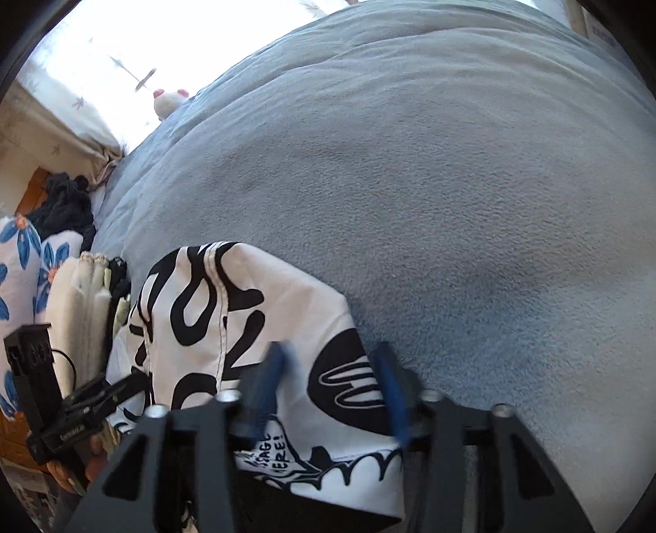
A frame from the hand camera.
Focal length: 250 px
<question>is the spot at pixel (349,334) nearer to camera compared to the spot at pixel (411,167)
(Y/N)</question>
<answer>Y</answer>
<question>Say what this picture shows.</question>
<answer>A dark two-fingered gripper is over a white cloth item with black print, which lies on a soft blue-grey surface.</answer>
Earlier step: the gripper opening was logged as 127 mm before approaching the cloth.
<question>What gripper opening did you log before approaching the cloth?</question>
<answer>127 mm</answer>
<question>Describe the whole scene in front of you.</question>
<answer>A soft blue-grey cover fills most of the view, with a black-and-white printed cloth item lying on it under dark gripper fingers. On the left are a stack of folded cream fabric, white fabric with blue flowers, a dark bundle and another dark mechanical device with a hand near it. A bright window with a curtain is at the top left, with a small pale plush toy near it.</answer>
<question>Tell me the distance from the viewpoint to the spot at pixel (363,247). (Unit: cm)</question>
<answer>13.7 centimeters</answer>
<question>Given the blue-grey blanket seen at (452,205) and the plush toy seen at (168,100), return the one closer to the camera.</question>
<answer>the blue-grey blanket</answer>
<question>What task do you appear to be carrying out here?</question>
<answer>I seem to be handling a black-and-white printed cloth item on a bed, perhaps to fold or move it.</answer>
